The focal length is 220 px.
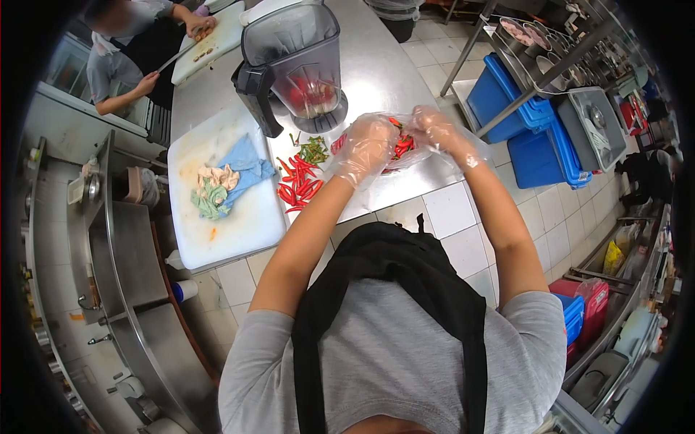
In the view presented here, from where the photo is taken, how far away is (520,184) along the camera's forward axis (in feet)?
4.184

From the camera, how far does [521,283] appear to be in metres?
0.234

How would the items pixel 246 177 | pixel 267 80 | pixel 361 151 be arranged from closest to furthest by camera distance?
pixel 267 80 → pixel 361 151 → pixel 246 177

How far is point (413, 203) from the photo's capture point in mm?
1330

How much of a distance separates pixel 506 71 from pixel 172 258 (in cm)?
234.2

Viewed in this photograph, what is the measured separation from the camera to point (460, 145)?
1.098 feet

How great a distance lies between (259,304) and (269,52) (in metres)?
0.440

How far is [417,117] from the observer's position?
0.374 m

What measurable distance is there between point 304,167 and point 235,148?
19.5cm

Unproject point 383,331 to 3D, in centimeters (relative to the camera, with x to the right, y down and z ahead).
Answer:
(3.7, 12.9, 22.6)

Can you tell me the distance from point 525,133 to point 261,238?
158.8 cm

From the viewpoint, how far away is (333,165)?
363 mm

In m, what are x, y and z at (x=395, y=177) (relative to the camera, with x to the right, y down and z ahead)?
(0.100, -0.089, 0.486)

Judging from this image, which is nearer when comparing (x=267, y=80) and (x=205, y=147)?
(x=267, y=80)

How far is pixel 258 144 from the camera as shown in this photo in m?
0.475

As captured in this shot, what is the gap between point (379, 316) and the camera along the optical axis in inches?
9.63

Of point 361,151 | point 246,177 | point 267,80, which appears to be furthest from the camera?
point 246,177

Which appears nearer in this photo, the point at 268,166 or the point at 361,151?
the point at 361,151

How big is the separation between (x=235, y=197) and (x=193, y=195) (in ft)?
0.430

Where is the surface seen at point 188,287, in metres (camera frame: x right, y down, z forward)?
(-1.253, 0.536, 1.304)

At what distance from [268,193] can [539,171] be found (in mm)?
1679

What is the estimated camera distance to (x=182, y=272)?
1.285 m
